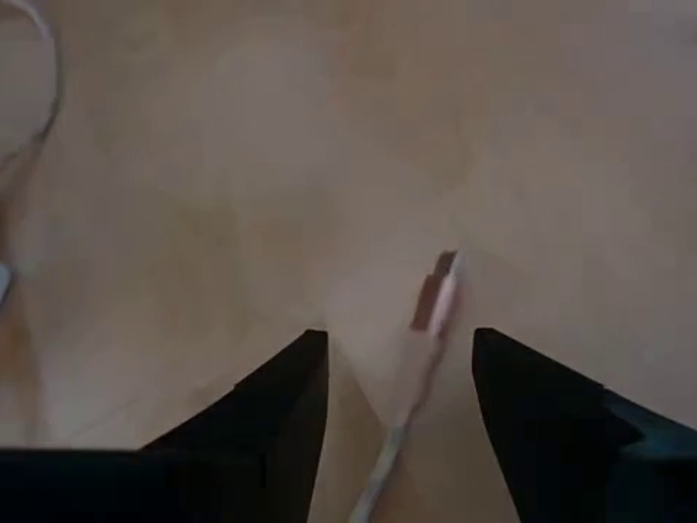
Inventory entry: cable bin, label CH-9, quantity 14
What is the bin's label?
The bin's label is CH-9.
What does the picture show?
A blurry view of a black gripper open around a thin, pale strand on a tan surface.
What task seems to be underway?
Picking up a thin, cable-like item
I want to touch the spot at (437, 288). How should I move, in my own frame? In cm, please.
Right: 1.4 centimetres / up: 0.4 centimetres / forward: 2.7 centimetres.
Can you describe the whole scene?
Two dark gripper fingers reach in from the bottom of a blurry, dim view of a tan, wood-like surface. Between them lies a thin, pale pinkish strand, with a small reddish-brown patch beside its upper end. At the left edge there is a curved, pale cord-like loop and part of a small light-coloured object.
